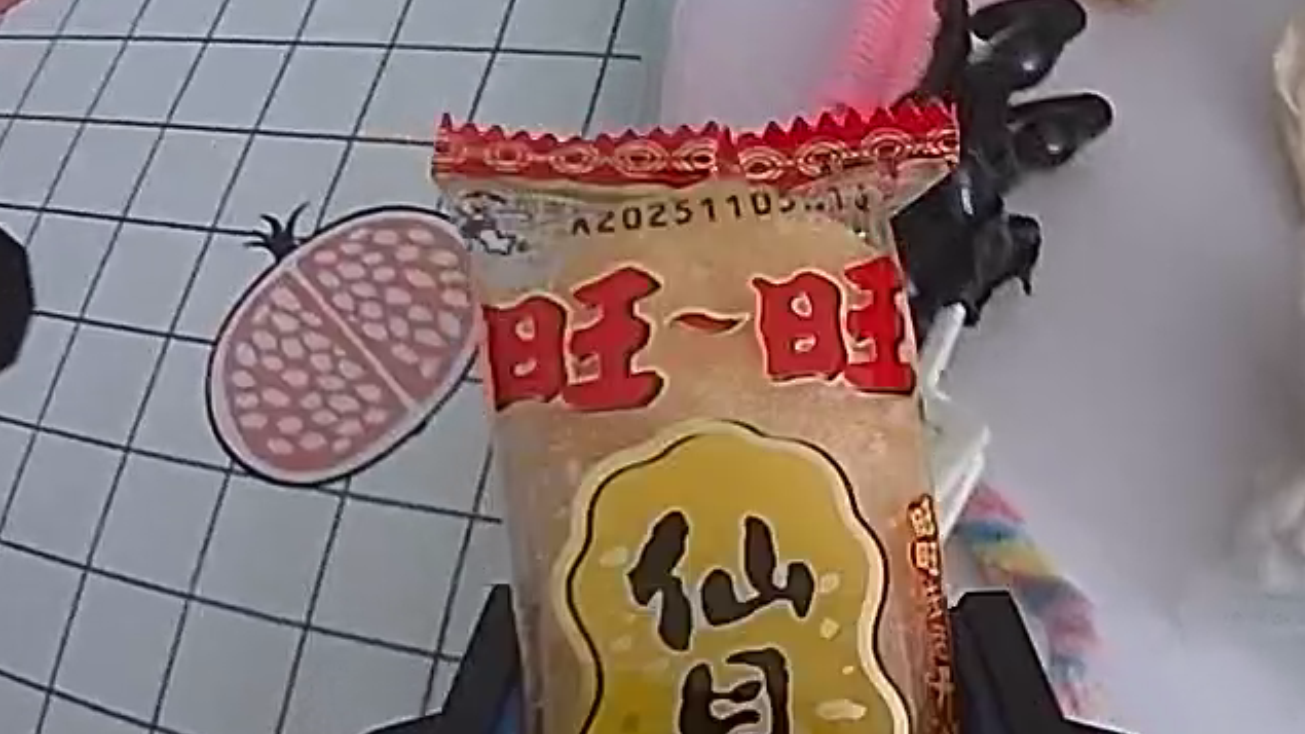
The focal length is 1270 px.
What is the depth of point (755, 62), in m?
0.29
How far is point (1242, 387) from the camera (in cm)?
24.1
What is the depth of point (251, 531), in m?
0.25
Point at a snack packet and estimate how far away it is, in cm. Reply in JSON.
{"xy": [695, 301], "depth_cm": 11.7}
